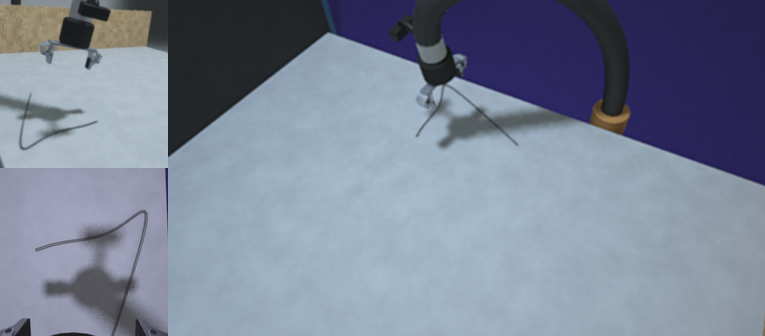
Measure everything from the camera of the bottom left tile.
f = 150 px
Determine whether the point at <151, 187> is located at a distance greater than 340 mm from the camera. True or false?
False.
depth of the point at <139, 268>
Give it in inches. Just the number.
10.8
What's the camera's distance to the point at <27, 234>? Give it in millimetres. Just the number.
241
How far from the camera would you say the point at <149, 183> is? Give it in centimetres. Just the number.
25.0
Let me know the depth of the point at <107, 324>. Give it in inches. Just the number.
11.2
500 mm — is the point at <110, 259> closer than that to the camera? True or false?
True.
